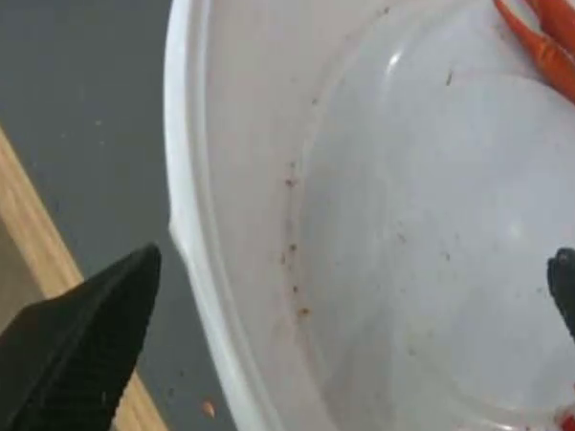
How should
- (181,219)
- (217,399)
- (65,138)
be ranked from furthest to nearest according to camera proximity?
(65,138), (217,399), (181,219)

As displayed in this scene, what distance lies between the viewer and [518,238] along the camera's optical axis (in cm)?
18.4

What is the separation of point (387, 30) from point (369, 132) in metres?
0.040

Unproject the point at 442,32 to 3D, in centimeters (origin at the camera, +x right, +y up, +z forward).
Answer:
(7.0, 6.2, 21.0)

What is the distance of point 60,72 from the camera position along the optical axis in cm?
20.3

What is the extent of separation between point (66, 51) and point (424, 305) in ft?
0.553

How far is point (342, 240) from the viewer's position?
0.185 meters

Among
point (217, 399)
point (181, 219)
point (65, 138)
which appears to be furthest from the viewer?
point (65, 138)

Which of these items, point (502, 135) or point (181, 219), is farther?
point (502, 135)

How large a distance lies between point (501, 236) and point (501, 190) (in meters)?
0.015

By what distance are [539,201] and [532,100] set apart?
0.118 ft

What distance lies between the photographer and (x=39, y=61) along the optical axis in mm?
204

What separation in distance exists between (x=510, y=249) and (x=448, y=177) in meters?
0.034

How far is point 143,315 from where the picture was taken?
4.34 inches

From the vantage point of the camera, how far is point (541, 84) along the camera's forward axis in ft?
0.667

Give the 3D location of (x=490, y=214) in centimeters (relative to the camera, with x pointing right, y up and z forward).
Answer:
(8.4, 0.0, 18.7)

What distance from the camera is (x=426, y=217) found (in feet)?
0.615

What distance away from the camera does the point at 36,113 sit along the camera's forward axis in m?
0.198

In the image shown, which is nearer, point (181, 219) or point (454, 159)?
point (181, 219)

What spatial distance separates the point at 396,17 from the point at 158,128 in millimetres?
111

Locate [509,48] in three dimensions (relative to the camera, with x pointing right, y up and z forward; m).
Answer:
(0.100, 0.057, 0.208)

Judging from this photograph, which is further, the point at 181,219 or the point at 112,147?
the point at 112,147

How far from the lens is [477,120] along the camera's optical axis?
198mm
